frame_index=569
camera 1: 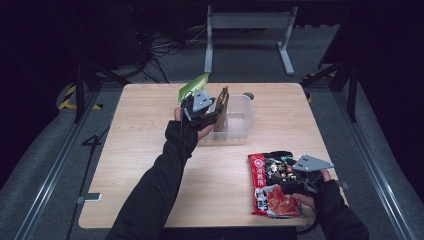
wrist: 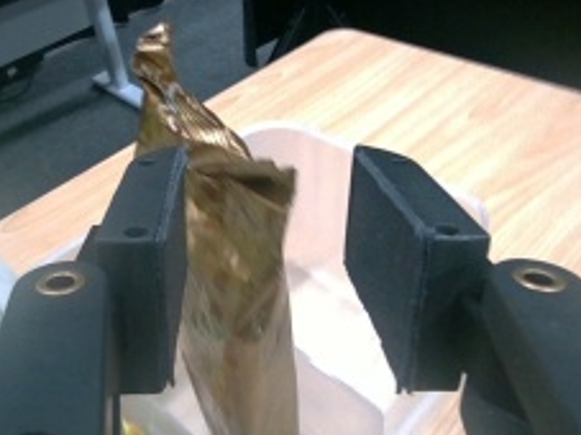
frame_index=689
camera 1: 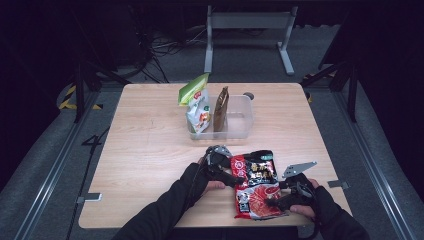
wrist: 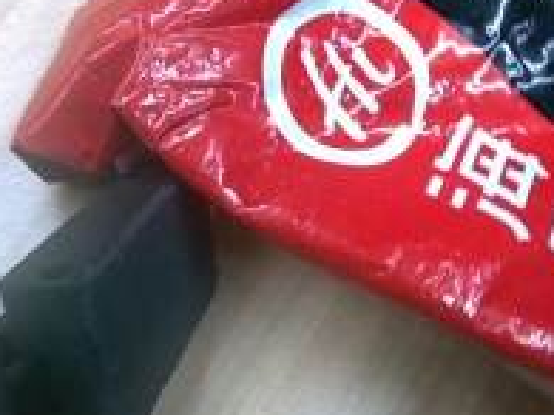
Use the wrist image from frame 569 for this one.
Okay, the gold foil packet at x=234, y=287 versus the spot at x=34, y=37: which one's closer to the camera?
The gold foil packet at x=234, y=287
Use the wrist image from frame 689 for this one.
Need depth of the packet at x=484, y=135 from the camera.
Approximately 83 millimeters
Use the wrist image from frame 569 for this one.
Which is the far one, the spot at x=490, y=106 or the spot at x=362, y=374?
The spot at x=490, y=106
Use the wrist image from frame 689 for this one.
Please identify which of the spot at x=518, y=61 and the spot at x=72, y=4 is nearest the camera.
The spot at x=518, y=61
